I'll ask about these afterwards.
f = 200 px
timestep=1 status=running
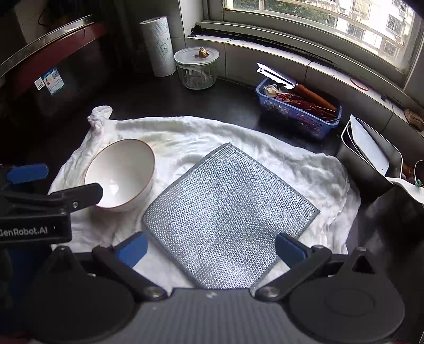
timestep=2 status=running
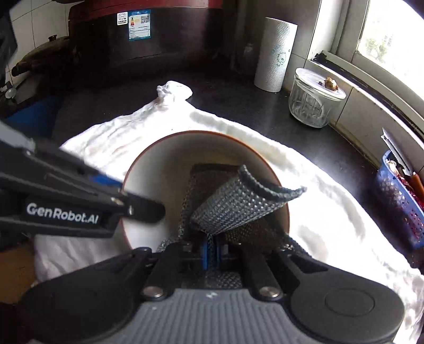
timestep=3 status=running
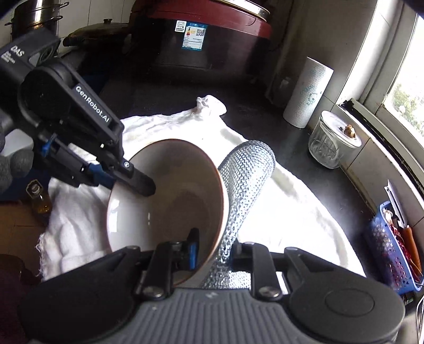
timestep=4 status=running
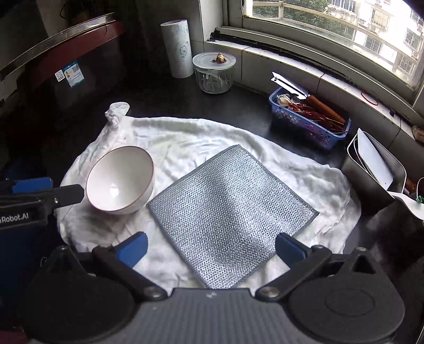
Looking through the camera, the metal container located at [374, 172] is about 24.3 centimetres away.
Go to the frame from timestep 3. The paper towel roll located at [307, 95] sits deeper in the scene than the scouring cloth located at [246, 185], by 24.5 centimetres.
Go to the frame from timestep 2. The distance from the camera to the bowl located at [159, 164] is 12.1 centimetres.
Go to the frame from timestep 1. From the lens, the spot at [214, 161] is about 30.8 centimetres away.
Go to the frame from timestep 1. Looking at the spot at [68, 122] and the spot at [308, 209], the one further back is the spot at [68, 122].
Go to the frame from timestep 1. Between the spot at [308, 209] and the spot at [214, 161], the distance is 16.0 centimetres.
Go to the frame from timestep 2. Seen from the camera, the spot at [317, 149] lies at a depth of 27.9 centimetres.
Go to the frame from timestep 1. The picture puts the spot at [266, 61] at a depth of 35.3 centimetres.
